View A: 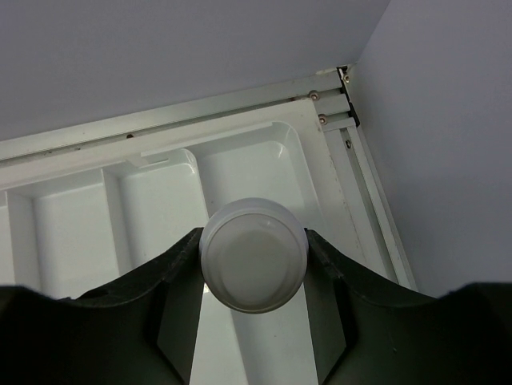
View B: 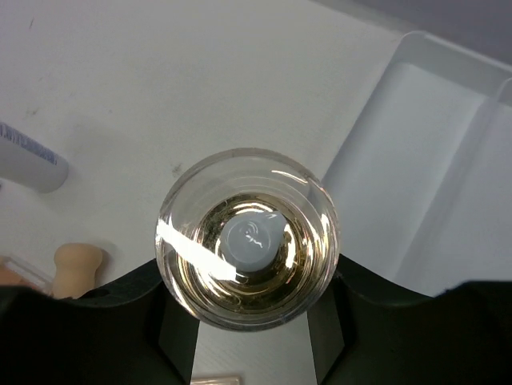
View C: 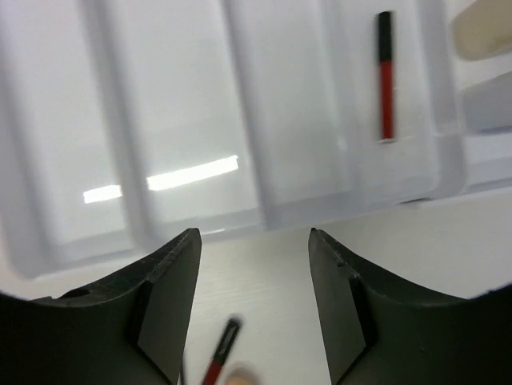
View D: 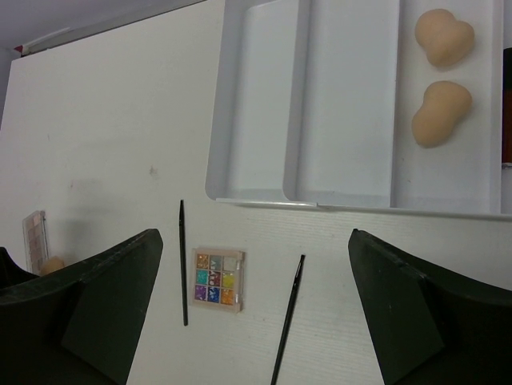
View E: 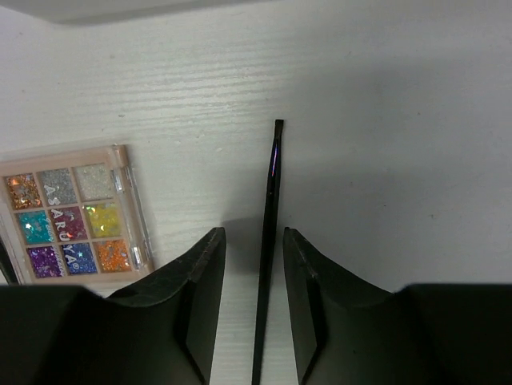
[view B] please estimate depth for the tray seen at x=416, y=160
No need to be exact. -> 12 inches.
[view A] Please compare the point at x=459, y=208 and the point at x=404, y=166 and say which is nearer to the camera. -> The point at x=459, y=208.
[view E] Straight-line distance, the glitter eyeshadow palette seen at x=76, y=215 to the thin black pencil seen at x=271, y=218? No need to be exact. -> 4 inches.
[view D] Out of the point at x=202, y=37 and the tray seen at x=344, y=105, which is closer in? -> The tray seen at x=344, y=105.
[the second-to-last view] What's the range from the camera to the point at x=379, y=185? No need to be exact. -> 12 inches.
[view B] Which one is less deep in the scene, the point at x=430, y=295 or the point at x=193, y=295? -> The point at x=193, y=295.
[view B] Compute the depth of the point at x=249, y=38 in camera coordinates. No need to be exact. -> 14 inches.
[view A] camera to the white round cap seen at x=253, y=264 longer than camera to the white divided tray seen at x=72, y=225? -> No.
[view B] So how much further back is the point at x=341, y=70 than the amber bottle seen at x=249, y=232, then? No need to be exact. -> 10 inches.
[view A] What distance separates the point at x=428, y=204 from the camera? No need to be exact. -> 11 inches.
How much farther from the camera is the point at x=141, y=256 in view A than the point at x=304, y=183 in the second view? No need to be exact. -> 7 inches.
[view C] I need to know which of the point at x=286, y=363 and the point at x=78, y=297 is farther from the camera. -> The point at x=286, y=363.
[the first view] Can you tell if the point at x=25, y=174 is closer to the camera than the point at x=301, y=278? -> No.
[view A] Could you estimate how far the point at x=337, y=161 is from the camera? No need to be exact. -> 13 inches.
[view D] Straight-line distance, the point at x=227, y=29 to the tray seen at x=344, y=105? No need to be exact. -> 7 inches.
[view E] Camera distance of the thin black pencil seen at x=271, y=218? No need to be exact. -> 6 inches.
